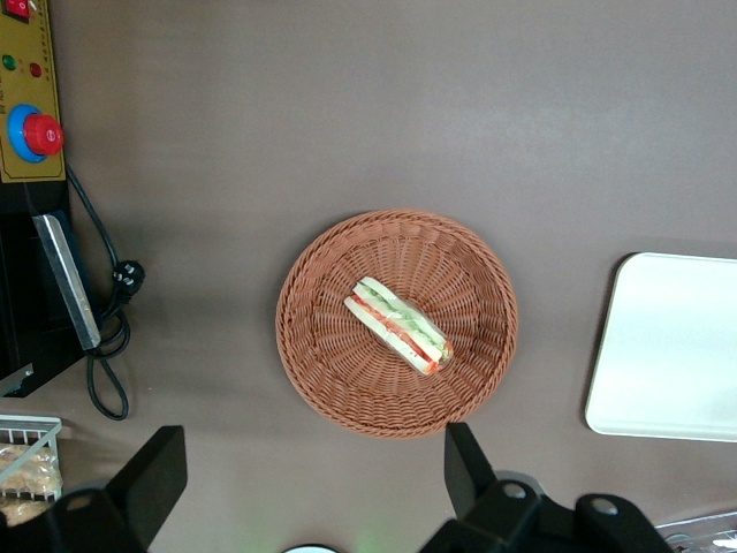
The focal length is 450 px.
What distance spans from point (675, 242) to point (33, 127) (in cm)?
75.6

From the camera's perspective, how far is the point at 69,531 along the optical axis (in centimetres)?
9.0

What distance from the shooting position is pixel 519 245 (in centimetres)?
57.3

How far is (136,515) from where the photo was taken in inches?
4.45

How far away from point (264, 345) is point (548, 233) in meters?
0.400

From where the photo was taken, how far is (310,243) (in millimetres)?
567

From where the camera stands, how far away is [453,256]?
55.9 centimetres

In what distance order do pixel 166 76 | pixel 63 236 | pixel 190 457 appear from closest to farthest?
1. pixel 63 236
2. pixel 166 76
3. pixel 190 457

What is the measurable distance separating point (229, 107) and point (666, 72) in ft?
1.694

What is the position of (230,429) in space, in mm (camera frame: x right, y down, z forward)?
(-200, 209, 633)

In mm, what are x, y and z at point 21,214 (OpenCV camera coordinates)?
(-363, -70, 460)

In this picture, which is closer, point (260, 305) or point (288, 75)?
point (288, 75)

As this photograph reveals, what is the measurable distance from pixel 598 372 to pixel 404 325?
31.1 centimetres

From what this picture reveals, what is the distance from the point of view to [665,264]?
0.579m

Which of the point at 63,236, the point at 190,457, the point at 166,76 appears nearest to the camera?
the point at 63,236

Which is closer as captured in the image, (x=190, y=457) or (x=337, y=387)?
(x=337, y=387)

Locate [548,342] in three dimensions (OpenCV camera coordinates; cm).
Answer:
(24.2, 8.2, 60.8)

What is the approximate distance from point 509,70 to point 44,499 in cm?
85.4

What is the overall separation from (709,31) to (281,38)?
49.2 cm

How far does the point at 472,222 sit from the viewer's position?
56.4 centimetres

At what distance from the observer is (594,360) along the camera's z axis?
61.5 cm

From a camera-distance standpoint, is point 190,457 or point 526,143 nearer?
point 526,143

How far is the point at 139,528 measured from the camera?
114 mm
